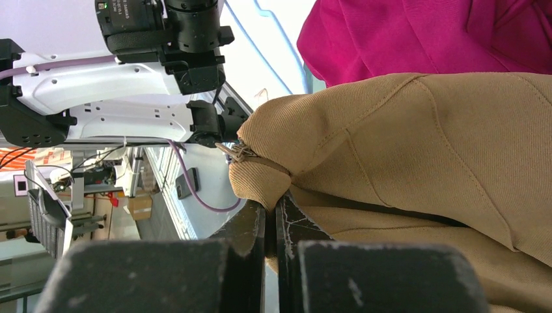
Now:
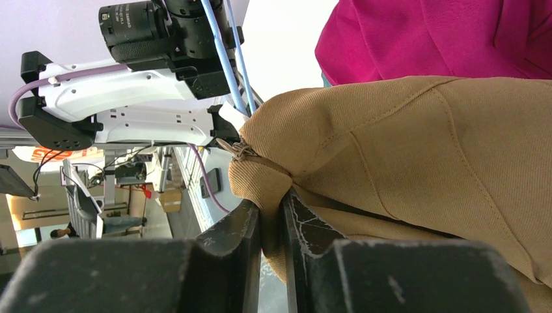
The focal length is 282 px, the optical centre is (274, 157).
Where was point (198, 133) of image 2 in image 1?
[177, 128]
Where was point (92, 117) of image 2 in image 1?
[66, 110]
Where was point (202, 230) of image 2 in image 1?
[179, 233]
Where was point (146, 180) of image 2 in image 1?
[116, 184]
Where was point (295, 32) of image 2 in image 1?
[273, 29]
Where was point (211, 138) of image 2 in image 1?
[191, 133]
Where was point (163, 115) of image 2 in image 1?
[141, 109]
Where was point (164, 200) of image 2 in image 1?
[133, 207]
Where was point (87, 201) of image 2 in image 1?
[54, 205]
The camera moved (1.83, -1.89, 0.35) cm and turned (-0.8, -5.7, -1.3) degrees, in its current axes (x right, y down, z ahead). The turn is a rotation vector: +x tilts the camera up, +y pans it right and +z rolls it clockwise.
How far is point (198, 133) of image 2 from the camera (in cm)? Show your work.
Match in image 1: (177, 128)
Lens distortion: small
With the camera's turn undone = (177, 128) rotated by (0.8, 5.7, 1.3) degrees = (208, 123)
Disparity in x = 208 − 198 = 10 px
Pixels from centre = 208 − 274 = -66 px
Depth = (focal length × move right − pixels from centre × move ahead) ÷ disparity = (282 × 1.83 − (-66) × 0.35) ÷ 10 = (516.06 − (-23.1)) ÷ 10 = 539.16 ÷ 10 = 53.9 cm
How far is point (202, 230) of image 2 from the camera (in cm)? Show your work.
Match in image 1: (179, 233)
Lens distortion: small
With the camera's turn undone = (179, 233) rotated by (0.8, 5.7, 1.3) degrees = (208, 225)
Disparity in x = 208 − 202 = 6 px, too small to triangulate
Estimated depth ≈ 103.4 cm
